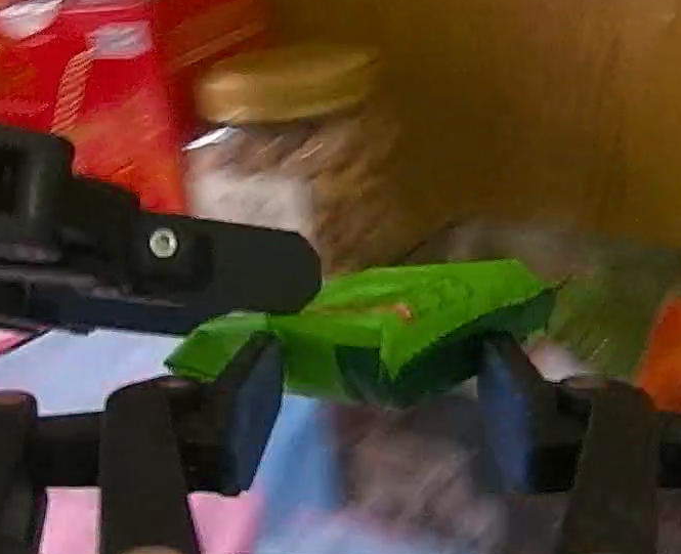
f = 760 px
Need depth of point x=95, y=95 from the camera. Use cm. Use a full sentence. From where the picture was taken, point x=95, y=95 is about 38.7 cm away.
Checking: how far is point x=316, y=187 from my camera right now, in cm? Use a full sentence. From where the picture was taken, point x=316, y=187 is about 34.1 cm away.
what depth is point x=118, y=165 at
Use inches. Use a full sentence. The depth of point x=118, y=165 is 15.9 in.
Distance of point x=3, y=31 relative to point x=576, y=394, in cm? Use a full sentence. The Euclidean distance from point x=576, y=394 to point x=3, y=31 measures 42.4 cm.
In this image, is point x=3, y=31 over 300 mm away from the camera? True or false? true
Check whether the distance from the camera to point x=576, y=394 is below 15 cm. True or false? true
